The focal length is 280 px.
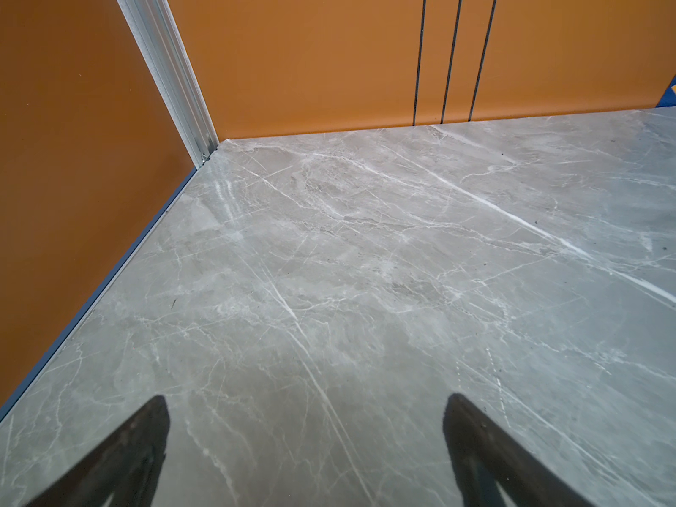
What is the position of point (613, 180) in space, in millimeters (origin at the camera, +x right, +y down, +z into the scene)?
(243, -61, 276)

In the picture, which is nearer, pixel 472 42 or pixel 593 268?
pixel 593 268

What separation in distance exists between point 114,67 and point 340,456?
0.437 meters

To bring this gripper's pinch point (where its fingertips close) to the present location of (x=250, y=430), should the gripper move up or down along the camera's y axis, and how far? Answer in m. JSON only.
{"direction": "down", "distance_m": 0.048}

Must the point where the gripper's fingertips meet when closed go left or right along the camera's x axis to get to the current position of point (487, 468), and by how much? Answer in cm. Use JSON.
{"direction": "right", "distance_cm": 4.9}

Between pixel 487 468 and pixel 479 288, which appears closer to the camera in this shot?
pixel 487 468

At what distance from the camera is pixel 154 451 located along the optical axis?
80 millimetres

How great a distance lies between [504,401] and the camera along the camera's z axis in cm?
16.5

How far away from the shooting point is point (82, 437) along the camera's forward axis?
166 mm

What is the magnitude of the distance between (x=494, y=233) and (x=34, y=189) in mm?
416

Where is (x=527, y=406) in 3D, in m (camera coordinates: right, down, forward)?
(0.100, 0.076, 0.163)

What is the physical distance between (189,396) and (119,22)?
1.348 ft

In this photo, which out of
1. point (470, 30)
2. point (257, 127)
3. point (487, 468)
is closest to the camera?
point (487, 468)

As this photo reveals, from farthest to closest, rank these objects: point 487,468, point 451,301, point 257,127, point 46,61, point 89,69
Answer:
point 257,127, point 89,69, point 46,61, point 451,301, point 487,468

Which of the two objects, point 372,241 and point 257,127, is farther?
point 257,127

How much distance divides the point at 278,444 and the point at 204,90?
0.455 meters

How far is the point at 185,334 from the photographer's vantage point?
208mm

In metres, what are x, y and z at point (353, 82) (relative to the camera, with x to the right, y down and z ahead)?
(0.019, -0.223, 0.394)

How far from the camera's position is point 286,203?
0.307m

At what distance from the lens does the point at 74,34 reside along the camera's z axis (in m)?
0.266

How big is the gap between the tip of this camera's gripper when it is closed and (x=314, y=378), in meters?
0.089

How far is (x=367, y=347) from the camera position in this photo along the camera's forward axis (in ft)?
0.627

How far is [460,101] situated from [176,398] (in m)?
0.450

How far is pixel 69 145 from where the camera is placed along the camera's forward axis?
267 mm

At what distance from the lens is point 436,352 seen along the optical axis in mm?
186

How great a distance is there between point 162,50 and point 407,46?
0.326 meters

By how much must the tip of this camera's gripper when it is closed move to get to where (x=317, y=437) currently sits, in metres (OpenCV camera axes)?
(-0.003, 0.047, 0.064)
